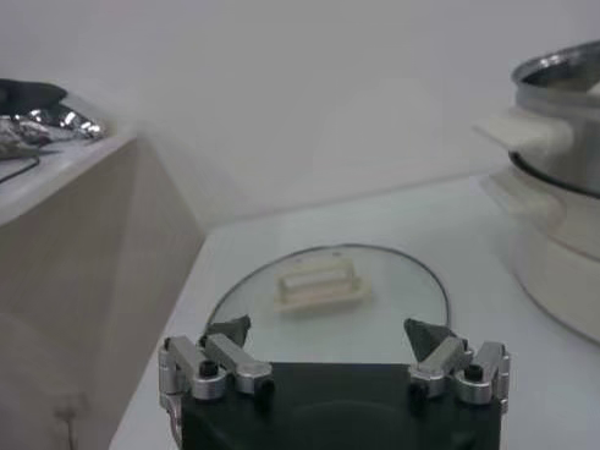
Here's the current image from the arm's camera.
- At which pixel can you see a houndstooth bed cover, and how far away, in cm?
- I don't see any houndstooth bed cover in this image.
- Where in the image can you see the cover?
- (337, 300)
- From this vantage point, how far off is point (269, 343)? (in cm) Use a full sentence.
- Point (269, 343) lies at roughly 44.2 centimetres from the camera.
